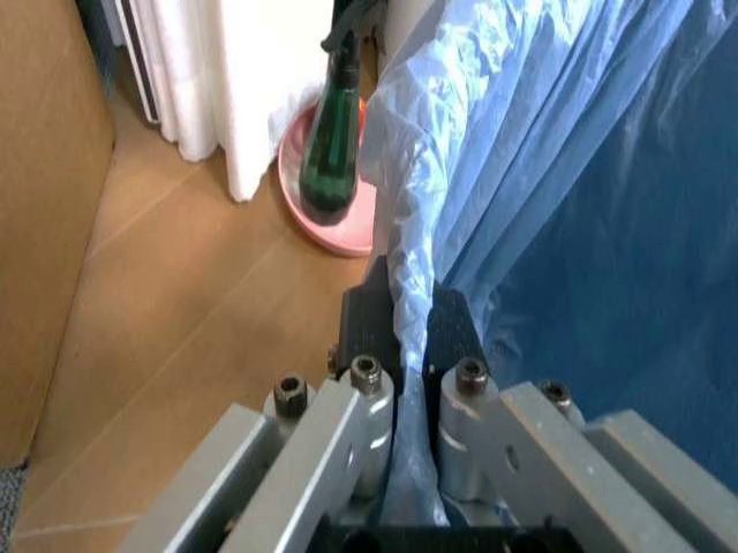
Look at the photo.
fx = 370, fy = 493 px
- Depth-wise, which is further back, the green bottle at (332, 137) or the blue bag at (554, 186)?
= green bottle
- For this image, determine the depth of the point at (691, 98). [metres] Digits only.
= 0.169
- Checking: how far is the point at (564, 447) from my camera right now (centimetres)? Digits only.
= 6.8
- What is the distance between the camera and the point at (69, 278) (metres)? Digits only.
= 0.397
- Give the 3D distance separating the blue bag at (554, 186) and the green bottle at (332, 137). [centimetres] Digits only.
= 28.9
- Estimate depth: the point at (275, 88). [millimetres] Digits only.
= 460
